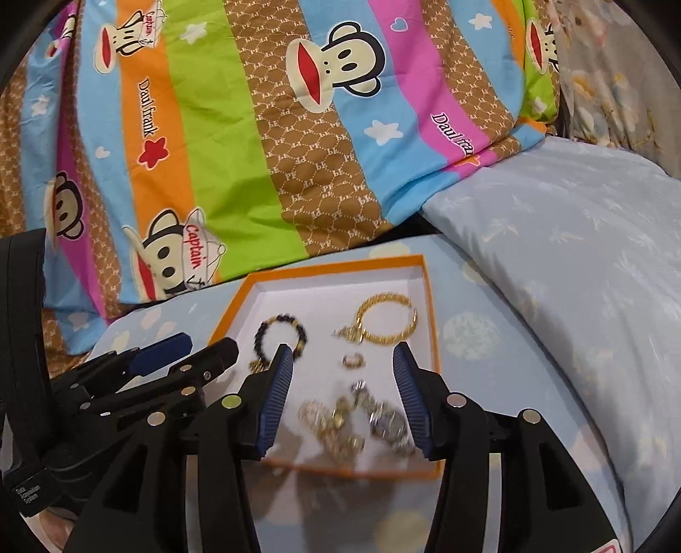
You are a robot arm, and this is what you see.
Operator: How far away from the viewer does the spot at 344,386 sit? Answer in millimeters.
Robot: 200 mm
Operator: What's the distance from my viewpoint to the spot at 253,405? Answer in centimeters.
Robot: 7.8 cm
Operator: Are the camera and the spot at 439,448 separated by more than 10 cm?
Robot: No
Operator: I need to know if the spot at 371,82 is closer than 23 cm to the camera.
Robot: No
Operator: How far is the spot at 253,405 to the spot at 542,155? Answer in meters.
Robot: 0.654 m
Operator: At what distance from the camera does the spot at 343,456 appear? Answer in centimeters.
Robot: 15.5 cm
